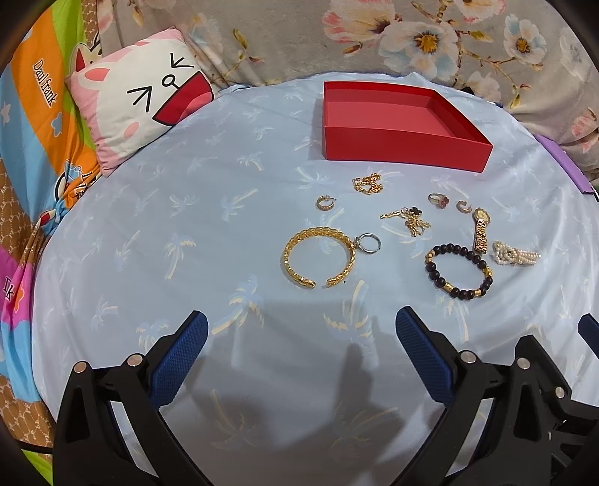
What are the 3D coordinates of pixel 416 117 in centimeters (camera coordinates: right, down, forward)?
(22.4, -24.0, 35.4)

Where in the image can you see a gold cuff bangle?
[318, 258]

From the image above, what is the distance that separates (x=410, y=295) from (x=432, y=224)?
8.6cm

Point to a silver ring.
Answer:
(368, 243)

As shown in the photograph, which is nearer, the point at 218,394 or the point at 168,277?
the point at 218,394

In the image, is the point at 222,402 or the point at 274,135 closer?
the point at 222,402

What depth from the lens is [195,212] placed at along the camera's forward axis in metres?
0.245

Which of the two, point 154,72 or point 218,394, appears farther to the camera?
point 154,72

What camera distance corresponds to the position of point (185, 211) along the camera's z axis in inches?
9.80

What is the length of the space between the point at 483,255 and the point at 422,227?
2.84 inches

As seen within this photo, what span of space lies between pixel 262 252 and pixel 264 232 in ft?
0.075

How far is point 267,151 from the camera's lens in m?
0.311

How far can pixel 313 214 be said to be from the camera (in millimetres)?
224

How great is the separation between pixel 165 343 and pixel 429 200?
261mm

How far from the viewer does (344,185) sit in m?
0.248

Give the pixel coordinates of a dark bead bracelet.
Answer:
(458, 270)

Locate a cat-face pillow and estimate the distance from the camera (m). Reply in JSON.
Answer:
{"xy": [138, 97], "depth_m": 0.340}

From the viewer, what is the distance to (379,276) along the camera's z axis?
6.93 inches

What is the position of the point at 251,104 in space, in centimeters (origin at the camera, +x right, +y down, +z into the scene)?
(-10.2, -29.6, 42.3)

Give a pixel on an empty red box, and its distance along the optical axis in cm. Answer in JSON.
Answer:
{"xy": [404, 123], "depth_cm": 33.9}

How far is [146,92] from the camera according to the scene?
349 millimetres

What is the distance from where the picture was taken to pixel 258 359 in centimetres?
14.6
